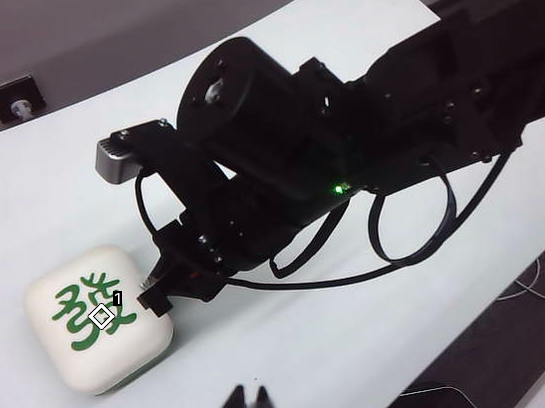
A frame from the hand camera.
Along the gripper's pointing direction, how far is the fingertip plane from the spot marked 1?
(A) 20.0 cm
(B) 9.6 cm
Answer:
A
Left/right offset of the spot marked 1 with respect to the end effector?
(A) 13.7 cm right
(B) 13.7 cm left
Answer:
B
